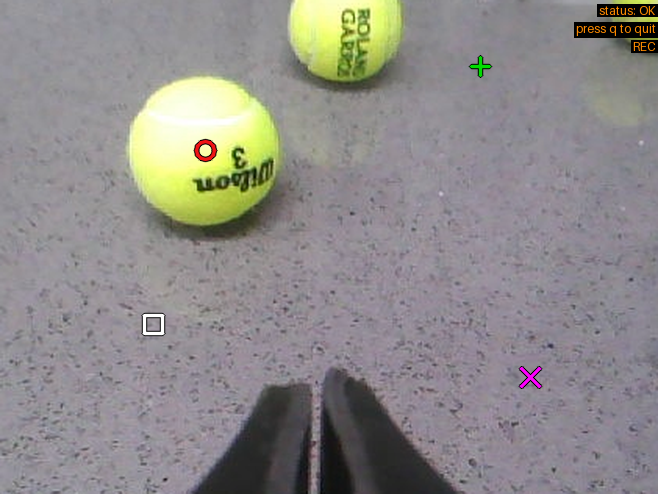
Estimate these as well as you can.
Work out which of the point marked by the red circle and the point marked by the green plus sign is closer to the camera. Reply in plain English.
Looking at the point marked by the red circle and the point marked by the green plus sign, what sits nearer the lens is the point marked by the red circle.
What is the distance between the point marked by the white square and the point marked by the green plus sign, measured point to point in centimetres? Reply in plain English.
Straight-line distance, the point marked by the white square to the point marked by the green plus sign: 30.3 centimeters.
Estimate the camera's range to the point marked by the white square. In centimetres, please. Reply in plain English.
The distance from the camera to the point marked by the white square is 32.1 centimeters.
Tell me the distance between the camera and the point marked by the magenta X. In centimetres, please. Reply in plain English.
From where the picture was taken, the point marked by the magenta X is about 31.2 centimeters away.
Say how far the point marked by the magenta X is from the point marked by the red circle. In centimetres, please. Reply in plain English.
The distance separating the point marked by the magenta X and the point marked by the red circle is roughly 16.5 centimeters.
